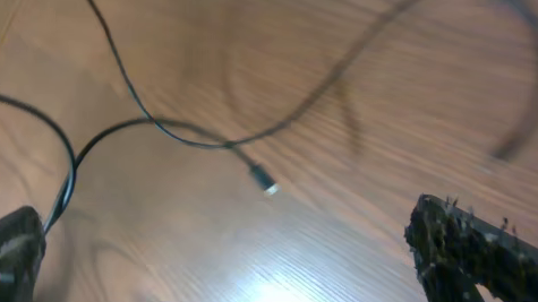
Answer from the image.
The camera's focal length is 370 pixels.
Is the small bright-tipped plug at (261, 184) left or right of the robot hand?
Should be right.
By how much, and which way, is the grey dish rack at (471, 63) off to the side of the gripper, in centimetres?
I can't tell, because I don't see any grey dish rack.
